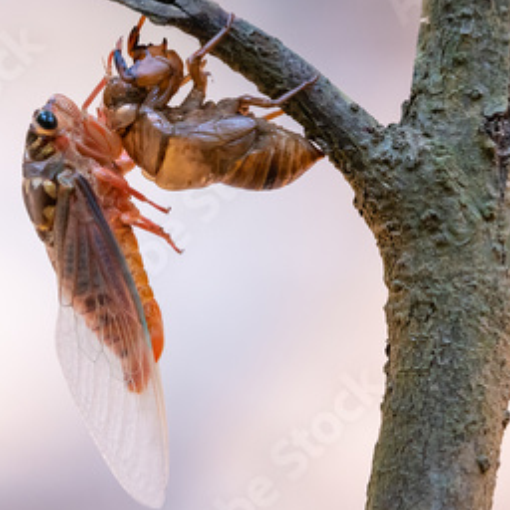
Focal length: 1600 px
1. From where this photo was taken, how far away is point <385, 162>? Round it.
I'd say 0.13 m.
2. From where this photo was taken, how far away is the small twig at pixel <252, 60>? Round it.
I'd say 0.14 m.
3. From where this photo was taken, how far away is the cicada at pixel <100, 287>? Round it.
I'd say 0.15 m.
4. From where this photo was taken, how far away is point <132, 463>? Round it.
I'd say 0.14 m.
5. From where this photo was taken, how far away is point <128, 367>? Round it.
I'd say 0.14 m.
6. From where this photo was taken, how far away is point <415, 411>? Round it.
I'd say 0.13 m.
